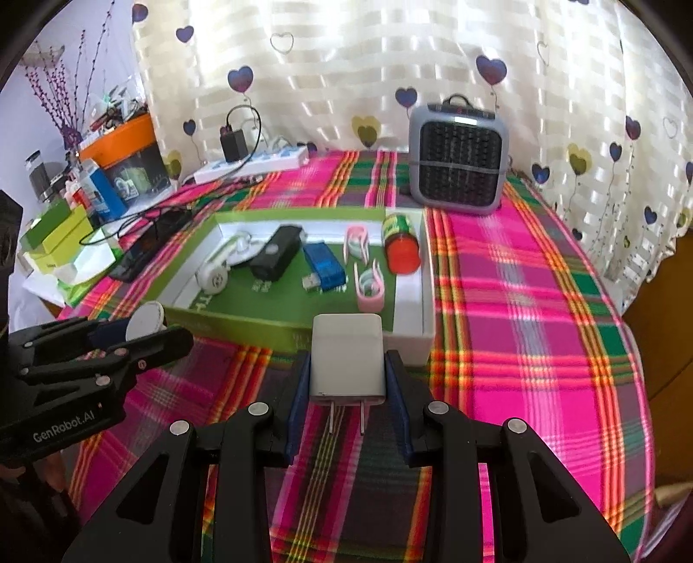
How far back from the lens is the spot at pixel column 261, row 436? Answer: Around 6.9 cm
Which lies at a shorter distance from the camera: the spot at pixel column 150, row 168 or the spot at pixel column 232, row 333? Answer: The spot at pixel column 232, row 333
Which is farther away in this picture, the spot at pixel column 355, row 511 or the spot at pixel column 344, row 263? Answer: The spot at pixel column 344, row 263
What's the distance to the spot at pixel column 146, row 444 from the camera position? Answer: Around 13.1 cm
